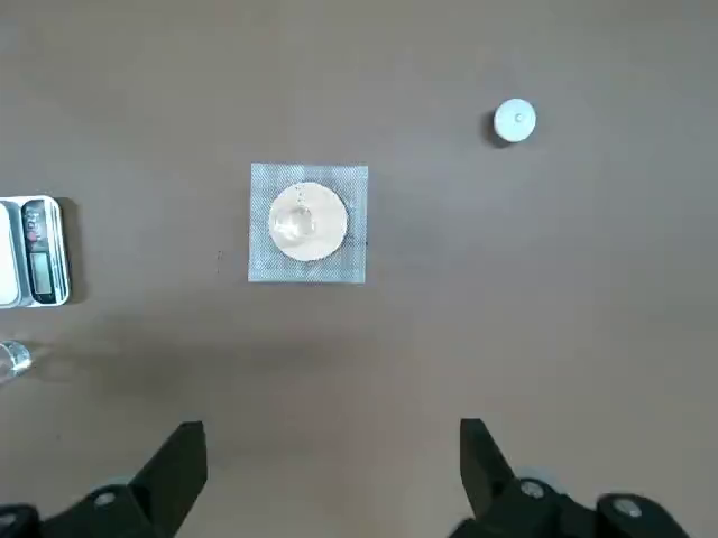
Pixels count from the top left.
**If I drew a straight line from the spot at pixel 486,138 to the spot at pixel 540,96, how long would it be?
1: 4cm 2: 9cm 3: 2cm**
2

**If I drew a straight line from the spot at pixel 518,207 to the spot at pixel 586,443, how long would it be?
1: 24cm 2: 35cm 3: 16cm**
2

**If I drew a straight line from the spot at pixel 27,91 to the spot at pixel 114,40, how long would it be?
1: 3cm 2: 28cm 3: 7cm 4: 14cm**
4

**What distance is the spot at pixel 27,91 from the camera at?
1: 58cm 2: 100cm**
1

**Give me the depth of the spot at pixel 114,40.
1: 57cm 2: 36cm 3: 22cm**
1

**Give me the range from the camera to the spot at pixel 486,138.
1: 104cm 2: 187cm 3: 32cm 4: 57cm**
4

